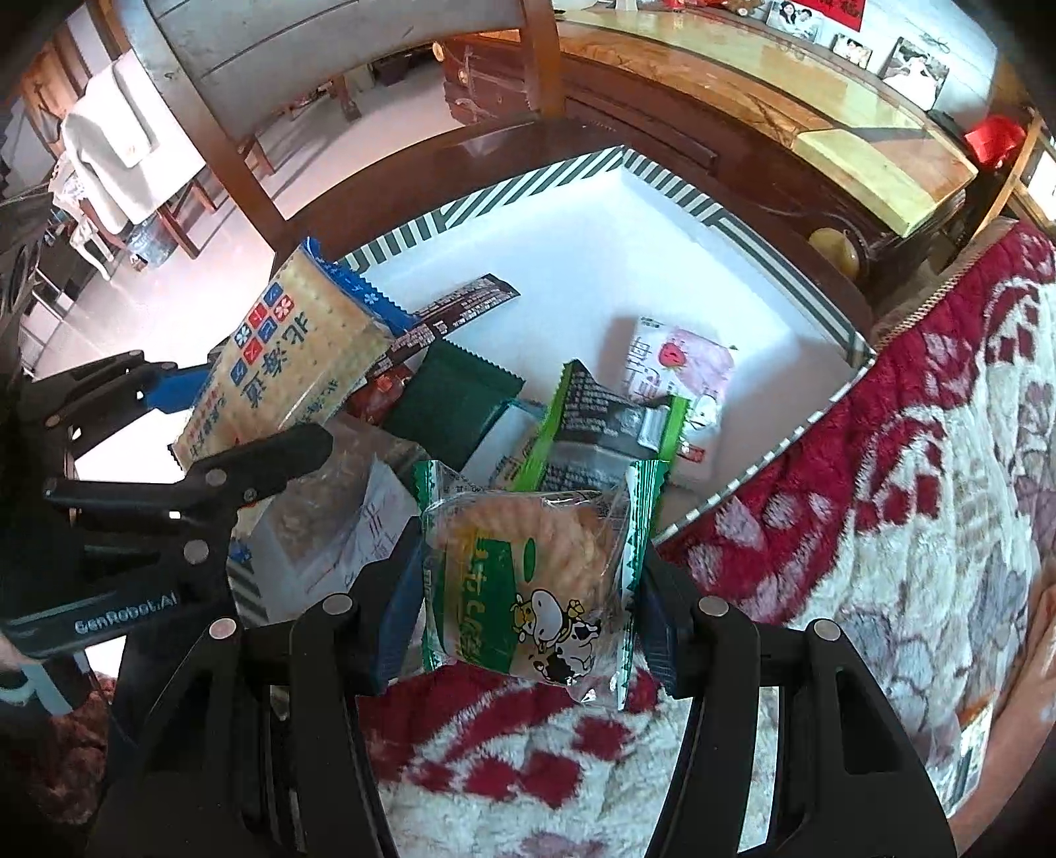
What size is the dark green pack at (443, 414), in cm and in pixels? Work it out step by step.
Real size ≈ 4.9 cm
Edges: (421, 447), (482, 357)
Apparent size = √((482 - 421)² + (447 - 357)²) = 109 px
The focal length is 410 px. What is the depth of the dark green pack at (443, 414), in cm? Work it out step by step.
Depth = focal length × real size / apparent size = 410 × 4.9 / 109 = 18.4 cm
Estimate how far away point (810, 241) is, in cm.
37.8
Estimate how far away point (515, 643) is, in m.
0.087
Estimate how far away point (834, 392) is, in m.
0.168
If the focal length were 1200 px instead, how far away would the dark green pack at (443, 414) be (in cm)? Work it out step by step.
Depth = focal length × real size / apparent size = 1200 × 4.9 / 109 = 53.9 cm
